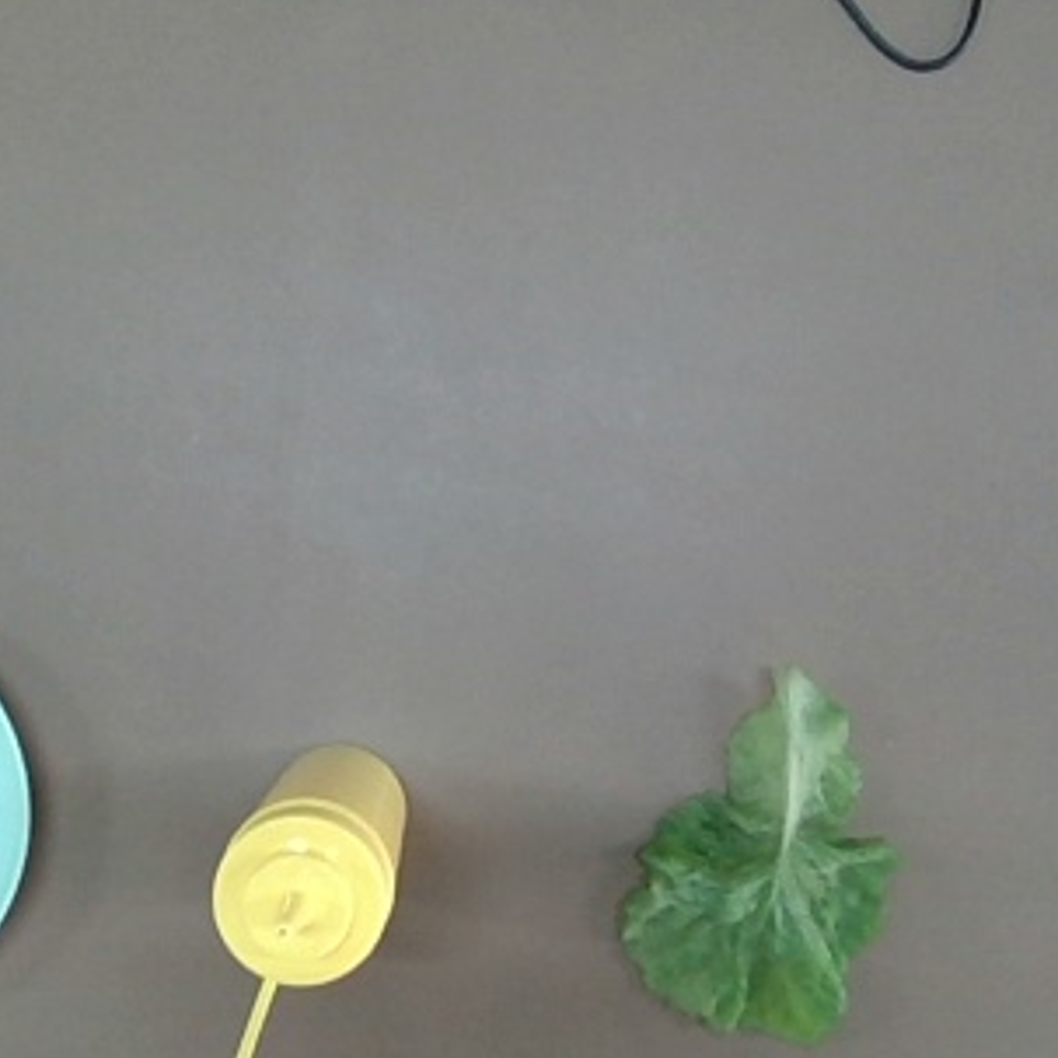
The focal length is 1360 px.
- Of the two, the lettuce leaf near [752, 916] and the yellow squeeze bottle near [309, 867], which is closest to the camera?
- The yellow squeeze bottle.
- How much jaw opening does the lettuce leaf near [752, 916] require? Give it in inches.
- 4.2 inches.
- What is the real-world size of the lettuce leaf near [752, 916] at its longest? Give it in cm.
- 15.6 centimetres.
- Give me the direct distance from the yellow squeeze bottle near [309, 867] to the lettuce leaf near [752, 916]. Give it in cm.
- 24.6 centimetres.
